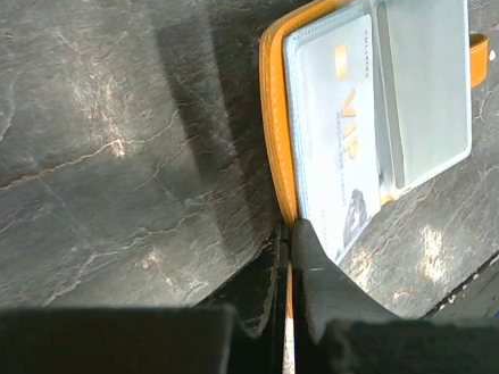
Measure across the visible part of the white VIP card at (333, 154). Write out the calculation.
Physical span ≈ 9.1 cm
Edges: (327, 18), (339, 260)
Span in the image = √((339 − 327)² + (260 − 18)²) = 242 px
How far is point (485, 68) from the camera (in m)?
0.265
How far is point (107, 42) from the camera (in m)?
0.123
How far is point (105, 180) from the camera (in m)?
0.131
